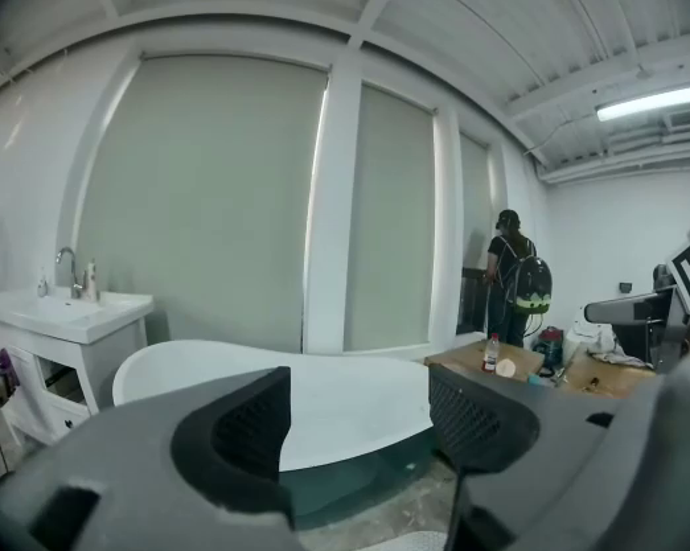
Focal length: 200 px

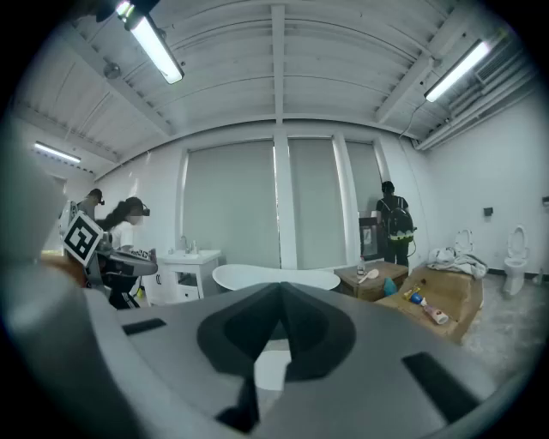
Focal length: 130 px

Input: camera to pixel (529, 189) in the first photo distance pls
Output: The camera depth at pixel (529, 189) in the first photo is 1.86 m.
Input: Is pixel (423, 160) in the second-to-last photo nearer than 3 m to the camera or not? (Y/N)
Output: Y
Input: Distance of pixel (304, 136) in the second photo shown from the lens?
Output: The depth of pixel (304, 136) in the second photo shown is 1.92 m.
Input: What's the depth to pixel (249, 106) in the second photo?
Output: Pixel (249, 106) in the second photo appears at a camera distance of 1.55 m.
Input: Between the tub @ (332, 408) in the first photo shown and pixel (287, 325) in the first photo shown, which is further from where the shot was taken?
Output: Between pixel (287, 325) in the first photo shown and the tub @ (332, 408) in the first photo shown, the object deeper in the scene is pixel (287, 325) in the first photo shown.
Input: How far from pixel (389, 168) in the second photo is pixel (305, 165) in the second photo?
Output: The estimated distance from pixel (389, 168) in the second photo to pixel (305, 165) in the second photo is 1.53 m.
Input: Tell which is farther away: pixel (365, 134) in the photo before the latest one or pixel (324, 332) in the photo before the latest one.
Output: Ranking pixel (365, 134) in the photo before the latest one and pixel (324, 332) in the photo before the latest one by depth, the farther comes out as pixel (365, 134) in the photo before the latest one.
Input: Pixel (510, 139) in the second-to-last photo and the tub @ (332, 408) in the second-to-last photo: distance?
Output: Taking depth into account, pixel (510, 139) in the second-to-last photo and the tub @ (332, 408) in the second-to-last photo are 3.31 m apart.
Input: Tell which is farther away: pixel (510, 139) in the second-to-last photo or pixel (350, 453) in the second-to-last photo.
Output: Seen from the camera, of pixel (510, 139) in the second-to-last photo and pixel (350, 453) in the second-to-last photo the further one is pixel (510, 139) in the second-to-last photo.
